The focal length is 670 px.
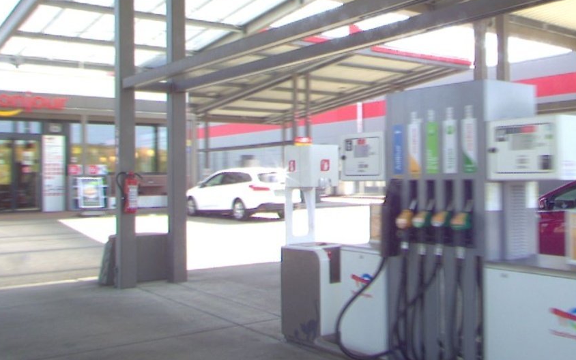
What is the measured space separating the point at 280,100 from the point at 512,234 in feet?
114

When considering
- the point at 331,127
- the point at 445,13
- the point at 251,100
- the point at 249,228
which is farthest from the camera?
the point at 331,127

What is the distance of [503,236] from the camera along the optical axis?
409 centimetres

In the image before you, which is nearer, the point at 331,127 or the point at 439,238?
the point at 439,238

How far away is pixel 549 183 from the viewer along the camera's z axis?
3.79 meters

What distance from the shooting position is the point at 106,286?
8876mm

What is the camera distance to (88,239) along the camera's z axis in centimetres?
1507

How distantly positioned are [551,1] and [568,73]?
31385 millimetres

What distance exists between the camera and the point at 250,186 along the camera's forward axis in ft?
63.6

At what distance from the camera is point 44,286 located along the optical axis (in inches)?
356

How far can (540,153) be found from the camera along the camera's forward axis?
3748 mm

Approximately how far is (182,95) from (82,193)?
42.4ft

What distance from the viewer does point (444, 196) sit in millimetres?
4367

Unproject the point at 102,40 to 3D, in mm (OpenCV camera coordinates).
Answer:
(-6225, -4585, 23391)

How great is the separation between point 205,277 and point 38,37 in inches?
504

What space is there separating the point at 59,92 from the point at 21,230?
6.77 m

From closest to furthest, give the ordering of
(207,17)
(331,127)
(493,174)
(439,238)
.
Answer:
1. (493,174)
2. (439,238)
3. (207,17)
4. (331,127)

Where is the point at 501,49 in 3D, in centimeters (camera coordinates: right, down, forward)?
(428, -251, 1300)

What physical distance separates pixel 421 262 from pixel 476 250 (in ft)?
1.83

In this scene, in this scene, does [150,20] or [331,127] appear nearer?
[150,20]

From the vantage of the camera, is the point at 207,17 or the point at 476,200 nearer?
the point at 476,200

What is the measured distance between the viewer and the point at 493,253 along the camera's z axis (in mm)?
4055

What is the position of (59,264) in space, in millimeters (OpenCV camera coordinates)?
(-3603, 1279, 11149)
